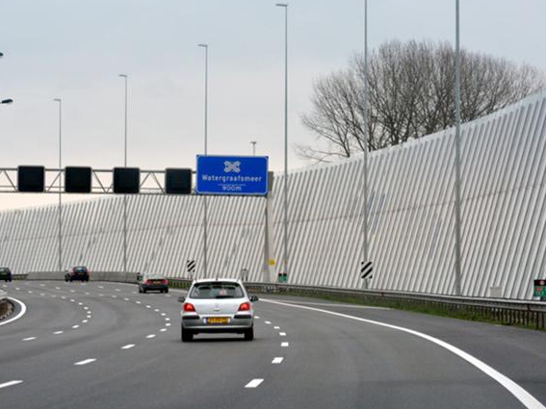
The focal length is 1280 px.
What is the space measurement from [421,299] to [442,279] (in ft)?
51.1

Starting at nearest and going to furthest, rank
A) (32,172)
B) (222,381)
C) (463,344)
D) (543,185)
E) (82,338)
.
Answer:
(222,381)
(463,344)
(82,338)
(543,185)
(32,172)

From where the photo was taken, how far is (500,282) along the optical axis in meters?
57.8

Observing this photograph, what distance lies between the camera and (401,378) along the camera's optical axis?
700 inches

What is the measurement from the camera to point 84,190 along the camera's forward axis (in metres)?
68.7

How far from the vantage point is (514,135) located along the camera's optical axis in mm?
61300

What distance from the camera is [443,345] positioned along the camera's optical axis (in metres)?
26.4

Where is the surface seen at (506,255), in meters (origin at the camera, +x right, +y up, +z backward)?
(10.59, -2.32, -58.00)

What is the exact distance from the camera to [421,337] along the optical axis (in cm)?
2981

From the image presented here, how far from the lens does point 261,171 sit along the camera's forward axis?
71577mm

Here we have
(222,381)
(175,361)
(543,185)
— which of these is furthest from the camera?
(543,185)

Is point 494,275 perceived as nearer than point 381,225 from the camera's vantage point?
Yes

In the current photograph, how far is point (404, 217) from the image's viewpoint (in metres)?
75.6

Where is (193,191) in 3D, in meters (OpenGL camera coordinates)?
(-4.44, 0.75, -70.97)

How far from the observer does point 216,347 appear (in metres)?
26.7

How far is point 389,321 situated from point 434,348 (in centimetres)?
1465

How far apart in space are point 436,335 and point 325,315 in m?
15.4

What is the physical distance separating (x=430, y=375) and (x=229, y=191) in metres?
53.1

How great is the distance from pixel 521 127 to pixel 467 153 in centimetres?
870

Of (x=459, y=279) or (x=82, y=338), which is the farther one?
(x=459, y=279)

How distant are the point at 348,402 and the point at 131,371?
616cm

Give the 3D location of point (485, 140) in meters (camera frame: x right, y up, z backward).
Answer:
(11.04, 3.30, -66.27)

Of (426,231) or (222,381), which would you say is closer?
(222,381)
